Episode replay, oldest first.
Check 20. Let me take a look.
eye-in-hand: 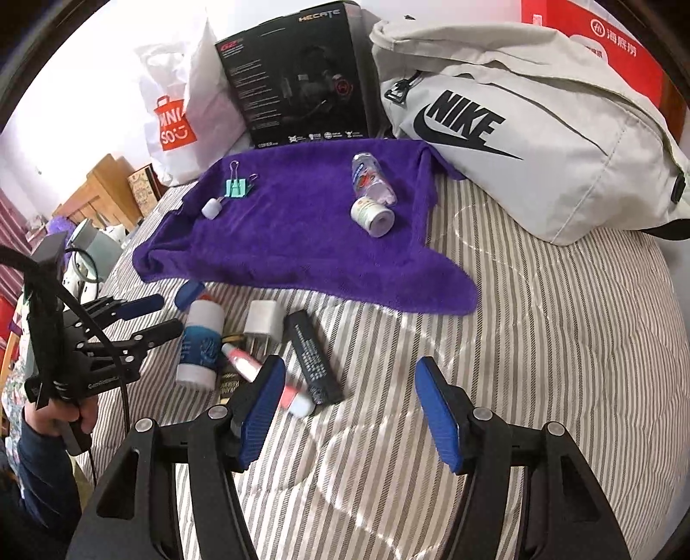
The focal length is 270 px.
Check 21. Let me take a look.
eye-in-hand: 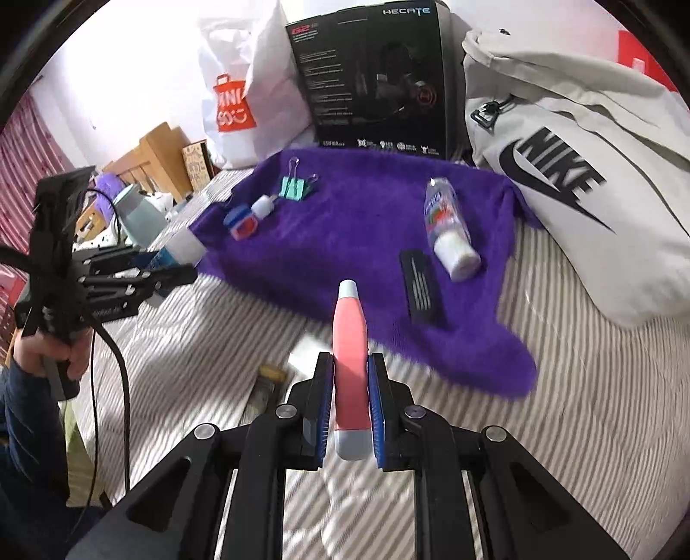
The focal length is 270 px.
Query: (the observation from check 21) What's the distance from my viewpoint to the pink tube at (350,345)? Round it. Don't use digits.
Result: Twelve centimetres.
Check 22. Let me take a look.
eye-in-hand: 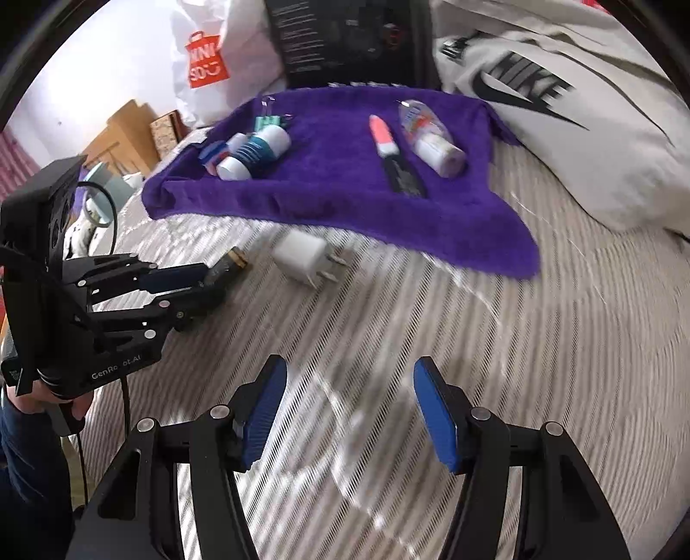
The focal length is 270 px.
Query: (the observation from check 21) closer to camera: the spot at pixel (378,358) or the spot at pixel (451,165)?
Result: The spot at pixel (378,358).
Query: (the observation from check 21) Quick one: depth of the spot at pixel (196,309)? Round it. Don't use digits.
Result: Twenty-six centimetres.
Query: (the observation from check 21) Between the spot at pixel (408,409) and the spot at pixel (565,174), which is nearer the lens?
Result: The spot at pixel (408,409).
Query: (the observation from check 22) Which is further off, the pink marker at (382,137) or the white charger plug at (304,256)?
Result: The pink marker.
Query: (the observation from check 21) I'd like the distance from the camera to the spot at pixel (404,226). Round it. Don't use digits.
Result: Twenty-six centimetres.
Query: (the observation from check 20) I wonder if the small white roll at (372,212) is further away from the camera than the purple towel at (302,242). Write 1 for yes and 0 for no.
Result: 0
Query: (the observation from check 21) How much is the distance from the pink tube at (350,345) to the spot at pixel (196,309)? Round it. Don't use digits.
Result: Twenty-two centimetres.
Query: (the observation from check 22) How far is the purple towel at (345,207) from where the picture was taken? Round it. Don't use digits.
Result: Seventeen centimetres.
